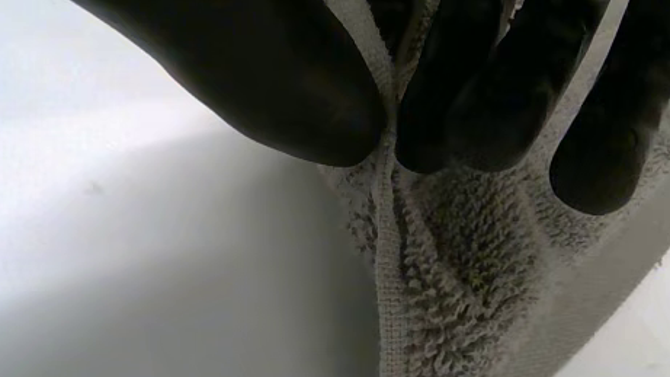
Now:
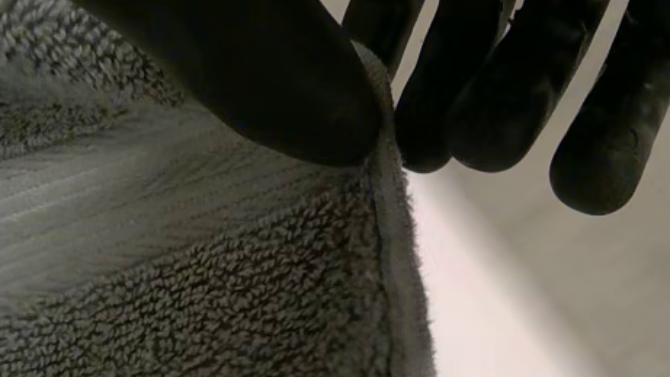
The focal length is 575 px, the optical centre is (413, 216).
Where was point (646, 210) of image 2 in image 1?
out of view
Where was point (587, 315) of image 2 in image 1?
out of view
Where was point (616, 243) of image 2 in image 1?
out of view
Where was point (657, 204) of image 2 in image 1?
out of view
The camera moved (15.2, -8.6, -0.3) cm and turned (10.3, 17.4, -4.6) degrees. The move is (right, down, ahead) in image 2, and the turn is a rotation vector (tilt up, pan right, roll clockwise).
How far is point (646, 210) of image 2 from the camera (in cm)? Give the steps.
In image 1: out of view, so can't triangulate
Estimated depth ≈ 57.9 cm
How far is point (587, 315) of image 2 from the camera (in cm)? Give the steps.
In image 1: out of view, so can't triangulate
Estimated depth ≈ 61.8 cm
